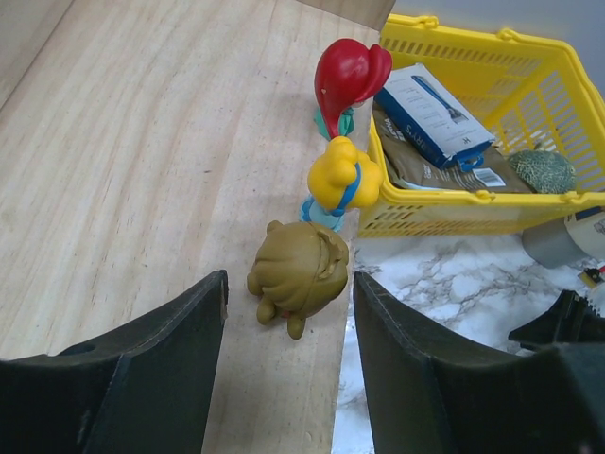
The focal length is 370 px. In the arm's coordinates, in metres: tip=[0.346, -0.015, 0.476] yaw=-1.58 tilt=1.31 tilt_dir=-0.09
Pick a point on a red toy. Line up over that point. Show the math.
Red toy: at (352, 73)
Where the gripper would land: (289, 278)
Error right in the image ≈ 0.026 m
Error up in the image ≈ 0.099 m
Image right, in the arm's axes = (cos(yaw), sin(yaw)) = (cos(-1.58), sin(-1.58)) = (-0.009, -1.000)
Image up, in the arm's axes = (-sin(yaw), cos(yaw)) = (1.000, -0.009)
Move = error right * image right + error up * image up = 0.026 * (-0.009, -1.000) + 0.099 * (1.000, -0.009) = (0.099, -0.027) m
New position = tip + move = (0.346, -0.015) + (0.099, -0.027) = (0.445, -0.042) m
Length of the move = sqrt(0.099^2 + (-0.027)^2) = 0.103 m
Lined up before moving (within 0.02 m)? 0.103 >= 0.02, so no
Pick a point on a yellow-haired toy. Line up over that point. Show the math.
Yellow-haired toy: at (345, 180)
Where the gripper would land: (289, 278)
Error right in the image ≈ 0.020 m
Error up in the image ≈ 0.037 m
Image right, in the arm's axes = (cos(yaw), sin(yaw)) = (cos(-1.58), sin(-1.58)) = (-0.009, -1.000)
Image up, in the arm's axes = (-sin(yaw), cos(yaw)) = (1.000, -0.009)
Move = error right * image right + error up * image up = 0.020 * (-0.009, -1.000) + 0.037 * (1.000, -0.009) = (0.037, -0.020) m
New position = tip + move = (0.346, -0.015) + (0.037, -0.020) = (0.383, -0.035) m
Length of the move = sqrt(0.037^2 + (-0.020)^2) = 0.042 m
Lined up before moving (within 0.02 m)? 0.042 >= 0.02, so no
